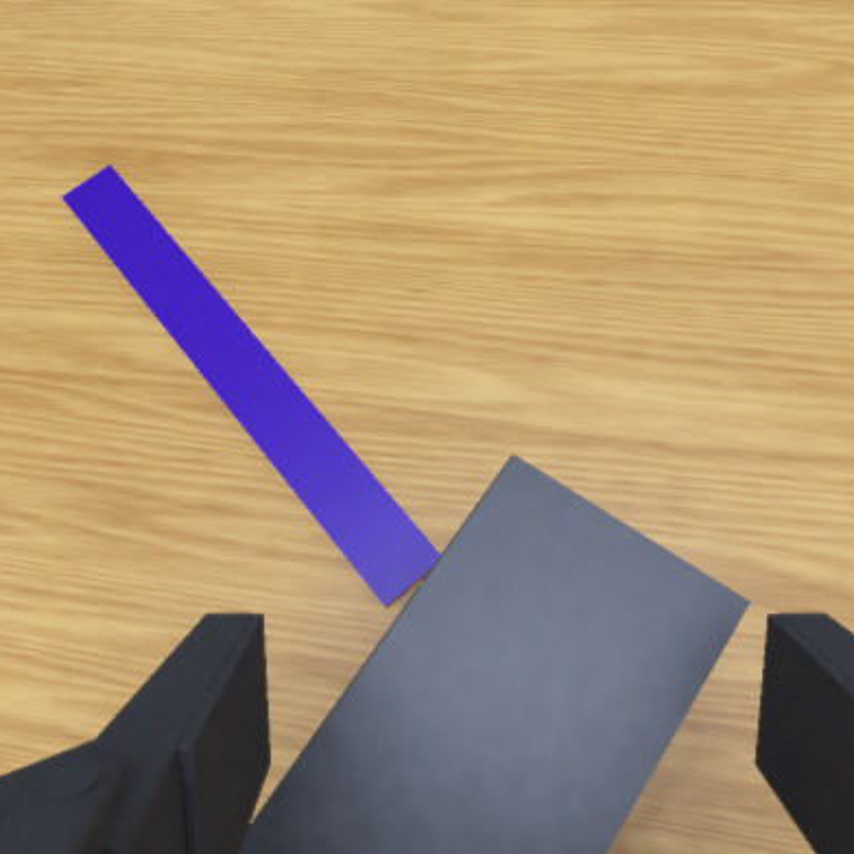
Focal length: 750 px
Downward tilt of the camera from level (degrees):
68
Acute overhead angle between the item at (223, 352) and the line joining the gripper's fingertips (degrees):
51
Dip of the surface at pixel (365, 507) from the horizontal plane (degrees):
0
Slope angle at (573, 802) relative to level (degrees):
0
